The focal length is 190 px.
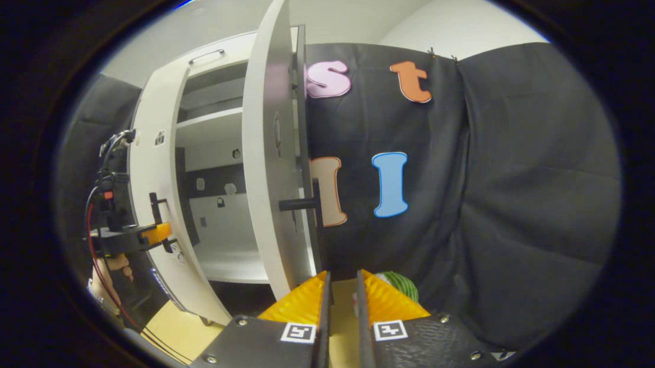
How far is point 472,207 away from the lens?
691 millimetres

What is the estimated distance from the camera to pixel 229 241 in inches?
25.15

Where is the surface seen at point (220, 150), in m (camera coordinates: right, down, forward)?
(-0.381, -0.140, 0.591)

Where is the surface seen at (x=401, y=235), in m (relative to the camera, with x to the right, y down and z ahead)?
(0.320, 0.256, 0.753)

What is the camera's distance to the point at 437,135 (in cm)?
70.6

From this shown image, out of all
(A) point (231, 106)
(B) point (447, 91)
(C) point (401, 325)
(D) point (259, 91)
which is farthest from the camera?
(B) point (447, 91)

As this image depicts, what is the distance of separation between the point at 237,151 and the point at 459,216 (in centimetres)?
102.3

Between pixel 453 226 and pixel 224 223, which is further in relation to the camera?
pixel 453 226

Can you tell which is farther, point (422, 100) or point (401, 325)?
point (422, 100)

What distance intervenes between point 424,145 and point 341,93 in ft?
1.369

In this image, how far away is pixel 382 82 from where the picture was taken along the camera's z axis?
66.9cm

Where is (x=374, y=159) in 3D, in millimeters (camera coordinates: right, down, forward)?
(179, -109, 703)

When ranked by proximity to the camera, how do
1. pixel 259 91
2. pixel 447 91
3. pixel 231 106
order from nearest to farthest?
1. pixel 259 91
2. pixel 231 106
3. pixel 447 91

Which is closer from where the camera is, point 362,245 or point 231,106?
point 231,106

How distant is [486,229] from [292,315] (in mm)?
913

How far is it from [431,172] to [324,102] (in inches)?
21.38

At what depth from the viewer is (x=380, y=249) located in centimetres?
75.4

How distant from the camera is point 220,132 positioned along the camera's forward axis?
1.571 feet

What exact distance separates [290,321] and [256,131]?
0.127m

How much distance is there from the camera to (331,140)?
0.676 metres

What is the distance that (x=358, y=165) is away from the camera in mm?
700

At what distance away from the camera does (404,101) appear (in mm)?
684

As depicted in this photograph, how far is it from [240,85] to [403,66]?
69.4cm
